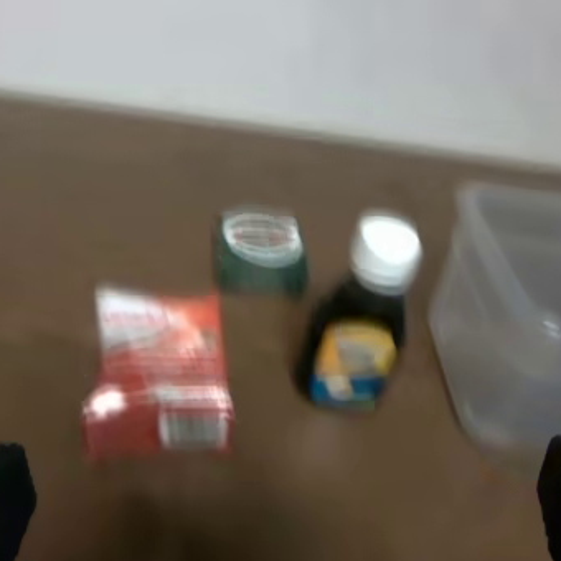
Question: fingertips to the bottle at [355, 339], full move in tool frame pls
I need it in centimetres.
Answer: 4.1 centimetres to the right, 7.3 centimetres down, 15.5 centimetres forward

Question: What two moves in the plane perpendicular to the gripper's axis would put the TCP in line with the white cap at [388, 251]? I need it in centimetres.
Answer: 5.1 centimetres to the right, 2.3 centimetres down

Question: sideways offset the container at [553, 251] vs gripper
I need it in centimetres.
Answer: 18.6 centimetres to the right

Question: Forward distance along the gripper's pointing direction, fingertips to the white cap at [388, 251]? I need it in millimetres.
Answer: Approximately 148 millimetres

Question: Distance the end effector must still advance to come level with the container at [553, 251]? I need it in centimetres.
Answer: Approximately 25.5 centimetres

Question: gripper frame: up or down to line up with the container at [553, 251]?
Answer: Down

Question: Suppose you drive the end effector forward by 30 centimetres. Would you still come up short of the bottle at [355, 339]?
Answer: No

